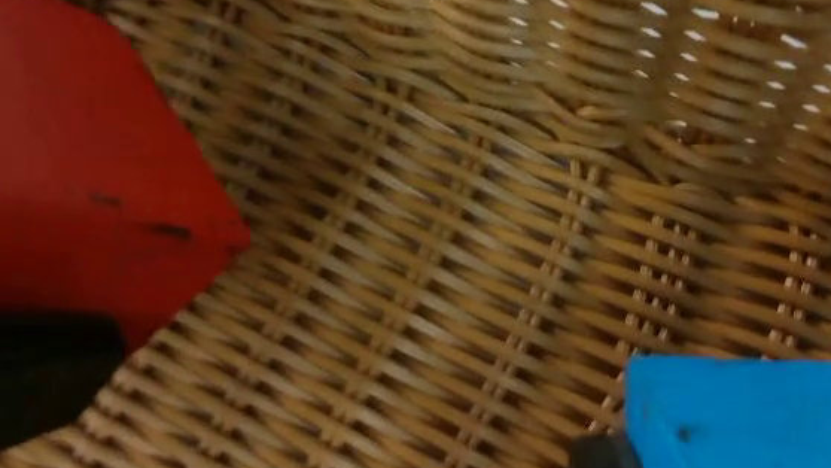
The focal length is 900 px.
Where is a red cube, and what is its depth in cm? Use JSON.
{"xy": [96, 204], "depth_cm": 12.4}
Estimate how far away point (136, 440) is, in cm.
19.4
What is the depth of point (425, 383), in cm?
18.9
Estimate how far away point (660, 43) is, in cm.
16.8
